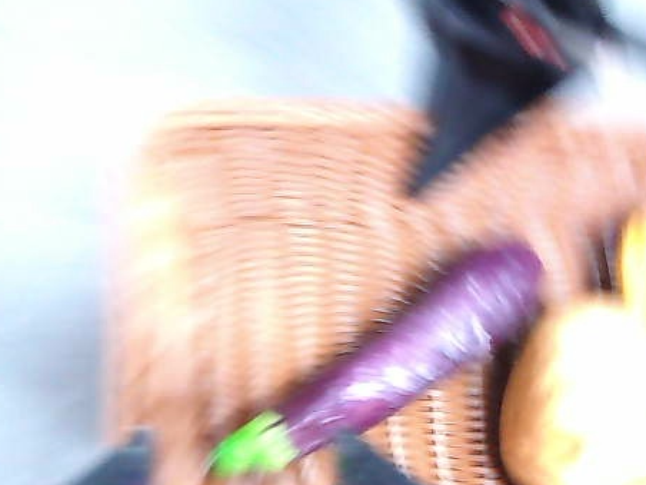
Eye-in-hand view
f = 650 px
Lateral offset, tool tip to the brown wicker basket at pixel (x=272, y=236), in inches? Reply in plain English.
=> The arm's lateral step to align the jaws with the brown wicker basket at pixel (x=272, y=236) is 0.5 in right.
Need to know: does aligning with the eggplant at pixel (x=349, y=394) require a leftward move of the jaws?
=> No
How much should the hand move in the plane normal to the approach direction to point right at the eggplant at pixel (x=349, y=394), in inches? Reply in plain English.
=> Aligning the claw with the eggplant at pixel (x=349, y=394) in gripper coordinates takes 1.7 in right and 2.0 in down.
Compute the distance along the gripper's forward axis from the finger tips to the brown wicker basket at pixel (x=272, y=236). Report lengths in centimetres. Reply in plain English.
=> To be level with the brown wicker basket at pixel (x=272, y=236), the gripper must still advance 18.4 cm.
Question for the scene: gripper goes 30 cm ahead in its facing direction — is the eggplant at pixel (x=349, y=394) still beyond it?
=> No
